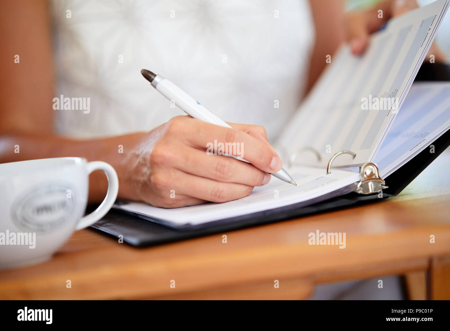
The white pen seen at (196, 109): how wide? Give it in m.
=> 0.011 m
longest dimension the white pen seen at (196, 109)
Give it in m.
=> 0.134 m
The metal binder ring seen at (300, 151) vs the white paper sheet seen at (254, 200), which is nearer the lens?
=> the white paper sheet
